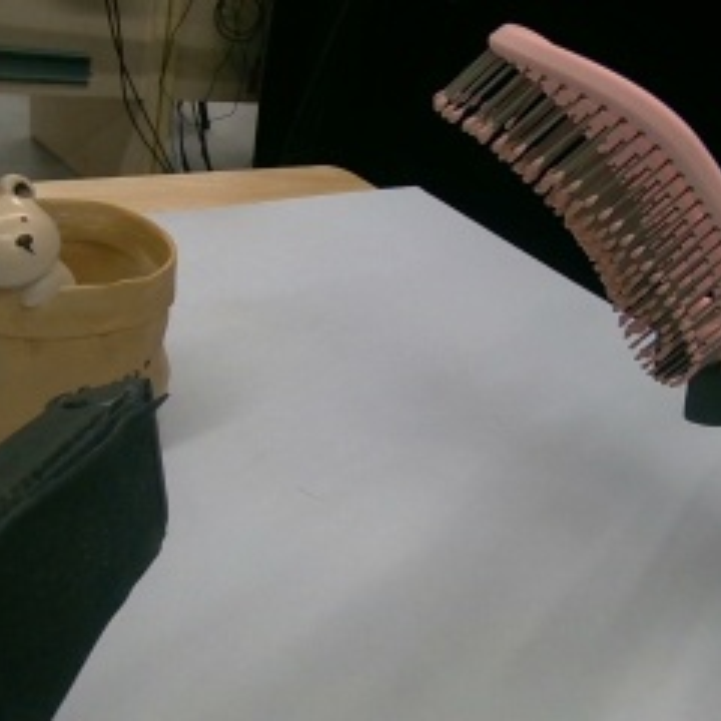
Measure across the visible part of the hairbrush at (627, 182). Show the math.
Real size ≈ 4.1 cm
Opposite edges: (568, 230), (690, 132)
Size in pixels = √((690 - 568)² + (230 - 132)²) = 156 px
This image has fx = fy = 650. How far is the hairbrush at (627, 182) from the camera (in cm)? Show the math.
Depth = focal length × real size / size in pixels = 650 × 4.1 / 156 = 17.1 cm
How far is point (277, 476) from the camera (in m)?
0.274
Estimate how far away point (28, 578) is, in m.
0.061
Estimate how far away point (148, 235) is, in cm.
25.4
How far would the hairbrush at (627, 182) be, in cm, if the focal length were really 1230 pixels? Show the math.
Depth = focal length × real size / size in pixels = 1230 × 4.1 / 156 = 32.3 cm
